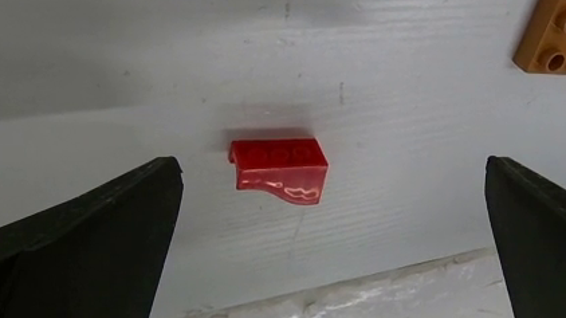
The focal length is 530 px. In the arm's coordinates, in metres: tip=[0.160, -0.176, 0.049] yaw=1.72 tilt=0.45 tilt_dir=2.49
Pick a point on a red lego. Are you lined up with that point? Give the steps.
Red lego: at (287, 169)
Going straight down, the gripper lands at: (293, 95)
Offset right in the image ≈ -0.007 m
Offset up in the image ≈ -0.021 m
Image right, in the arm's axes = (cos(yaw), sin(yaw)) = (cos(1.72), sin(1.72)) = (-0.149, 0.989)
Image up, in the arm's axes = (-sin(yaw), cos(yaw)) = (-0.989, -0.149)
Move = offset right × image right + offset up × image up = -0.007 × (-0.149, 0.989) + (-0.021) × (-0.989, -0.149) = (0.022, -0.004) m
New position = tip + move = (0.160, -0.176) + (0.022, -0.004) = (0.182, -0.180) m
Length of the move = √(0.022² + (-0.004)²) = 0.022 m
Lined up (within 0.02 m)? 0.022 ≥ 0.02, so no
